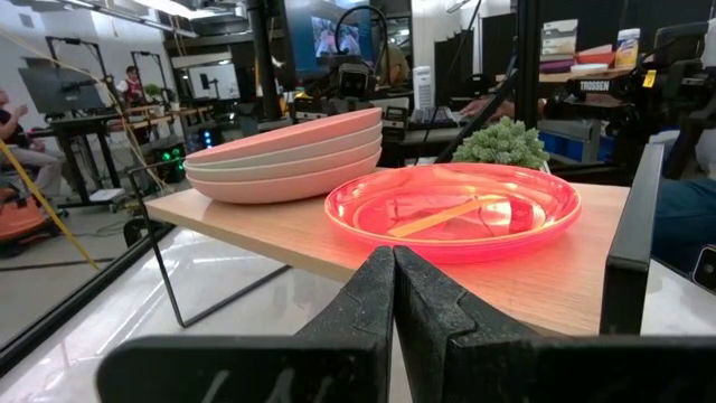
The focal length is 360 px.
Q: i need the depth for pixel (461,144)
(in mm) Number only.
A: 708
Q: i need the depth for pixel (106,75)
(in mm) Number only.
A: 3605
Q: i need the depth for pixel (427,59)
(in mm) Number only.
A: 3548
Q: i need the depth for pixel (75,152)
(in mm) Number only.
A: 3550
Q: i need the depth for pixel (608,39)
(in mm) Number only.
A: 2217
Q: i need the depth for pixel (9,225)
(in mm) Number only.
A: 2745
